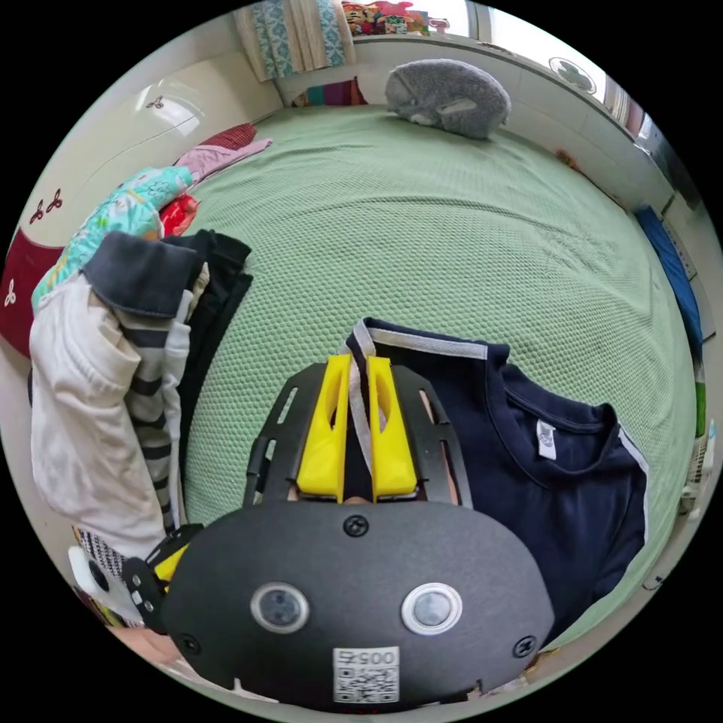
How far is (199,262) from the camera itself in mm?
118

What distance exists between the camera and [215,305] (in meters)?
0.17

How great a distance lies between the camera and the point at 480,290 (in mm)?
184

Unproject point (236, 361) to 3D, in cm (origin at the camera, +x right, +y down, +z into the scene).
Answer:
(-12.9, -0.6, 18.9)

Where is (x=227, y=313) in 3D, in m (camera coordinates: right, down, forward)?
(-0.146, -0.057, 0.192)

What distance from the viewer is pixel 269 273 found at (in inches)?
8.36

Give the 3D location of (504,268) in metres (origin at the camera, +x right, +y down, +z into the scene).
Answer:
(0.158, -0.111, 0.190)

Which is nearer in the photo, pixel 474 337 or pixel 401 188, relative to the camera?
pixel 474 337

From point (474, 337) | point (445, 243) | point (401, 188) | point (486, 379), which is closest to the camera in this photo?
point (486, 379)

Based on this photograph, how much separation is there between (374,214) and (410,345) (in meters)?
0.19

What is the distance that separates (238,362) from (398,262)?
0.631ft

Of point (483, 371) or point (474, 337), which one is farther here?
point (474, 337)

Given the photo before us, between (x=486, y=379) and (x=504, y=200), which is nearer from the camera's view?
(x=486, y=379)

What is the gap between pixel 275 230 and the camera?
9.23 inches

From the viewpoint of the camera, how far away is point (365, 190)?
244mm

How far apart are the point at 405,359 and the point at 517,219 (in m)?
0.30

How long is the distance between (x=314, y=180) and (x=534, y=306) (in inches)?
14.95

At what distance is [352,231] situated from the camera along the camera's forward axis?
0.22m

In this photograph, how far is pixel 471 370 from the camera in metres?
0.15

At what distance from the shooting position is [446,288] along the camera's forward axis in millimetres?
188

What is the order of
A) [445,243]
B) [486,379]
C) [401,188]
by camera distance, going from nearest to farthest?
[486,379] < [445,243] < [401,188]

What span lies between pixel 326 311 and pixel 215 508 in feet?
0.79

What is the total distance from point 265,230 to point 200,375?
0.21 metres
